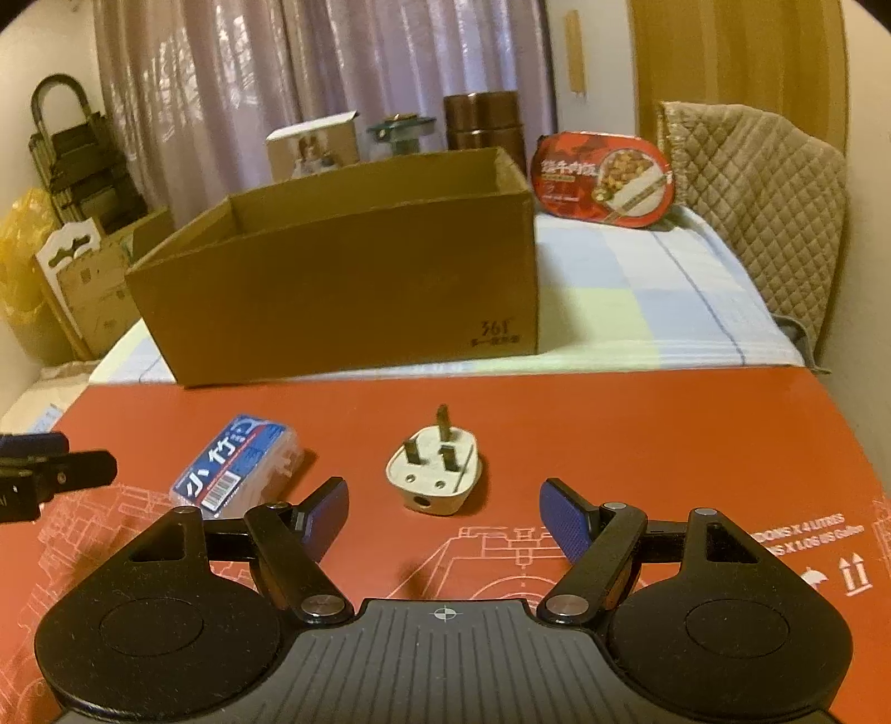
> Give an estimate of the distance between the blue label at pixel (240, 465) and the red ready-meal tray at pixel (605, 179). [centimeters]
Around 54.2 cm.
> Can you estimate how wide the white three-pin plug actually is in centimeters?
Maybe 5.4 cm.
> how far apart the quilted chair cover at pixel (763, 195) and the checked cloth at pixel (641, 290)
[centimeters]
Roughly 41.9 cm in a straight line.
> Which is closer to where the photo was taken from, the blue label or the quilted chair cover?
Going with the blue label.
